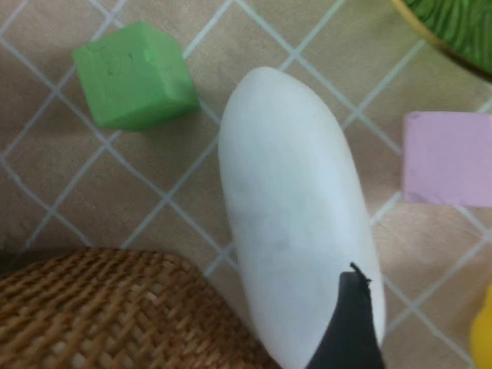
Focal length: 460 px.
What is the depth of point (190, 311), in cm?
20.4
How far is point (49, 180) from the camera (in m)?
0.247
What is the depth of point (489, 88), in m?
0.209
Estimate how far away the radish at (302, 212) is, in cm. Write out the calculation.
Real size ≈ 5.3 cm
Edges: (231, 229), (363, 199)
Size in pixels = √((363 - 231)² + (229 - 199)²) = 135 px
Distance from the camera = focal length · real size / size in pixels = 460 · 5.3 / 135 = 18.1 cm
